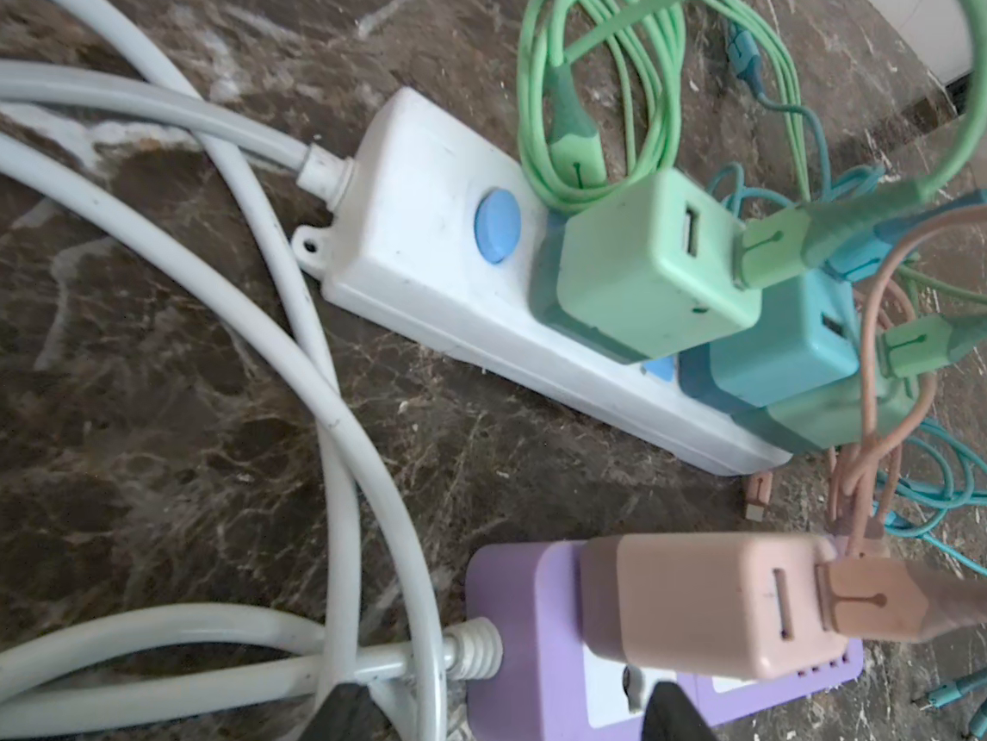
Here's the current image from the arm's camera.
Should the camera pan right to bring the pink charger to the centre of the shot?
Answer: yes
Which image direction, right or left, takes a centred tool away from the pink charger?
Answer: left
